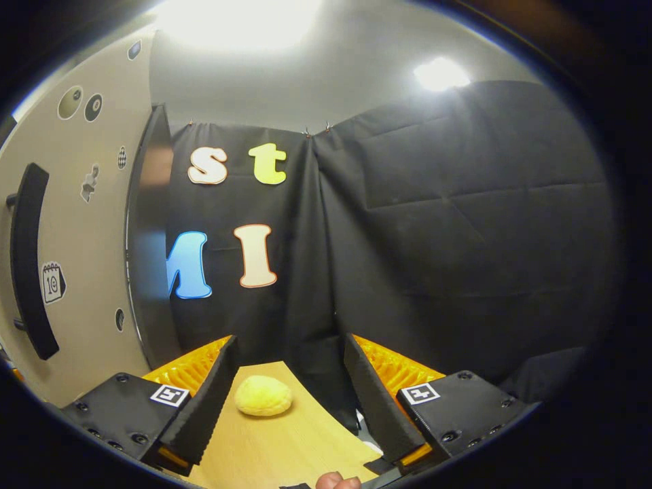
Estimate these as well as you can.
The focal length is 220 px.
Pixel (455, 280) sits 66.0 centimetres from the camera.
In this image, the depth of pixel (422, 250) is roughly 75.0 centimetres.
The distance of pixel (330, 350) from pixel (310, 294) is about 33.0 centimetres.
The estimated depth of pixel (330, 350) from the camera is 93.3 centimetres.
